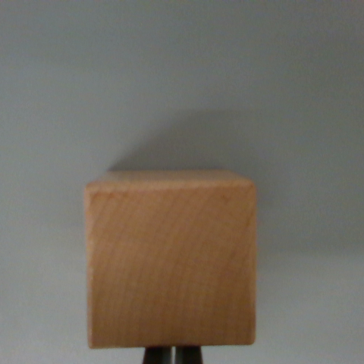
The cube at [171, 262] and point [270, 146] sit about 2.5 inches from each other.
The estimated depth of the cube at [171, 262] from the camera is 4.5 inches.
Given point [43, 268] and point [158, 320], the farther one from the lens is point [43, 268].
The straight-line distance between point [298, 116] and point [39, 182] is 3.5 inches.
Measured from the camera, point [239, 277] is 4.5 inches away.
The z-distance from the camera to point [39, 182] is 6.1 inches.
